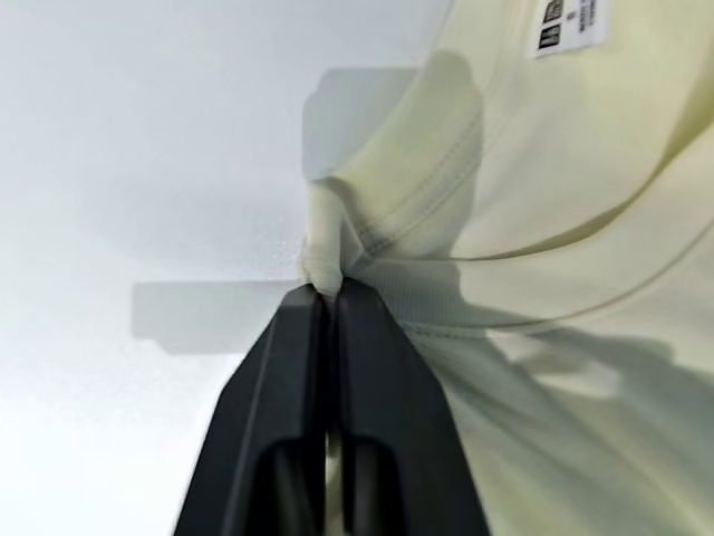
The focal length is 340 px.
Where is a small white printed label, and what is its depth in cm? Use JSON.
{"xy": [567, 25], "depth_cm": 9.2}
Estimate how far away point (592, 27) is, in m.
0.091
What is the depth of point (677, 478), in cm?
9.9
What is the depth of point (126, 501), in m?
0.100
